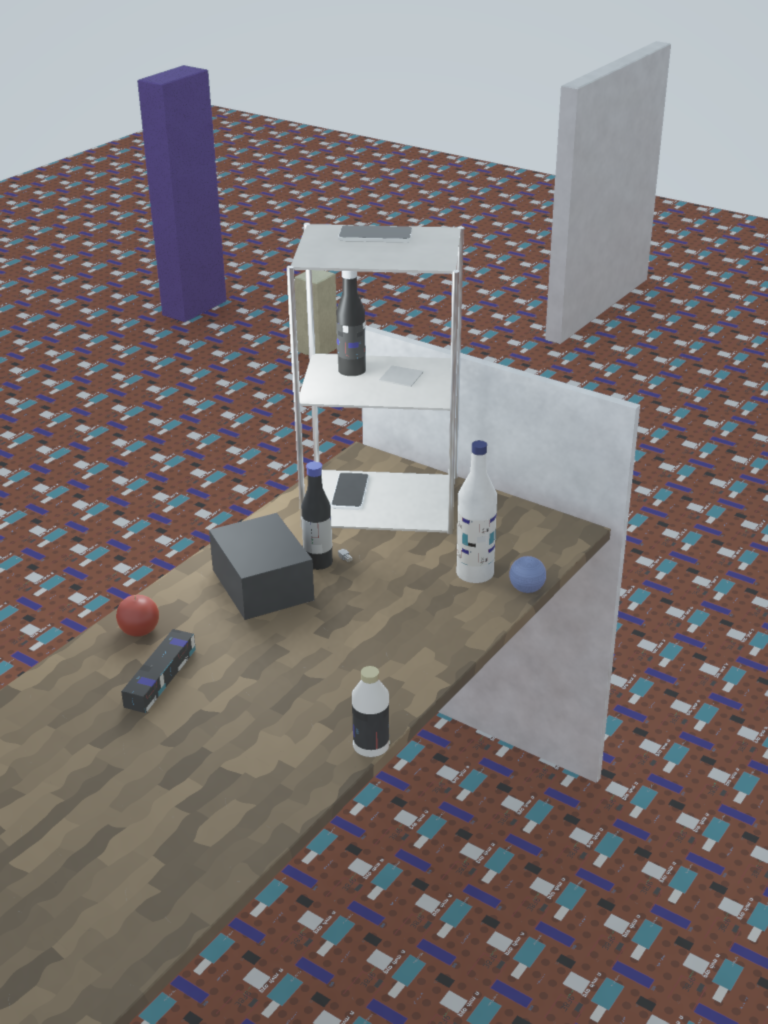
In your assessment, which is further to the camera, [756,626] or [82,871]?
[756,626]

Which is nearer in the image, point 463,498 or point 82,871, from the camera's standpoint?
point 82,871

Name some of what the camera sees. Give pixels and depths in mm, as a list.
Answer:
- ball (527, 574): 2617 mm
- bottle (317, 519): 2671 mm

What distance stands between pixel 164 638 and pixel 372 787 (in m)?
0.947

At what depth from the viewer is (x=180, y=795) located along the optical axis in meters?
2.197

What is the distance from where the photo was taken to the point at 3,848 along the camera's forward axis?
2102mm

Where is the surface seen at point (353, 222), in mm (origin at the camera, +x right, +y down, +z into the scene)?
(-151, -1431, 6589)

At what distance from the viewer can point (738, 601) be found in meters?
3.924

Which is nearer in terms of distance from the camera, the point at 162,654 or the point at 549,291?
the point at 162,654

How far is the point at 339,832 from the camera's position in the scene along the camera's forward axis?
10.391ft

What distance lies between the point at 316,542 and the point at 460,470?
52.6 cm

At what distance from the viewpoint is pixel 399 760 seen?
3.372 metres

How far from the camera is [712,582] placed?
4006mm

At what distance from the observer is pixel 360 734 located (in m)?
2.250

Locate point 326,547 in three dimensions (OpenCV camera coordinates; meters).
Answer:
(-0.117, 0.072, 2.716)

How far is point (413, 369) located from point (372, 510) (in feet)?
1.062

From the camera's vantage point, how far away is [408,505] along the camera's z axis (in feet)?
9.618

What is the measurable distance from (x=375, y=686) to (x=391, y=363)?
89.1 cm
